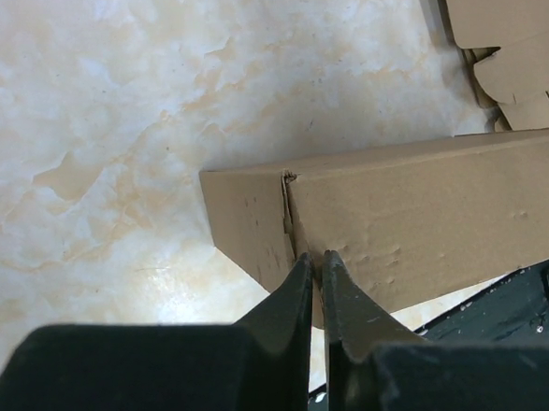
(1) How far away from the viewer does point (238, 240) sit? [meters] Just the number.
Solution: 0.240
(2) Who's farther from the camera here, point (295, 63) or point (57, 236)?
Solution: point (295, 63)
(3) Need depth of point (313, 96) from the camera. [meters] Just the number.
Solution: 0.353
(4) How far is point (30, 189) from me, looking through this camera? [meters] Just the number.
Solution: 0.289
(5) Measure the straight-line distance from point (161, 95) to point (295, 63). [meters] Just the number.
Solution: 0.114
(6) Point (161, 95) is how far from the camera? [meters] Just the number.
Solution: 0.313
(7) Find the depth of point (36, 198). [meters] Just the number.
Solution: 0.291
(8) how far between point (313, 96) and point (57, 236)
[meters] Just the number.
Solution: 0.226
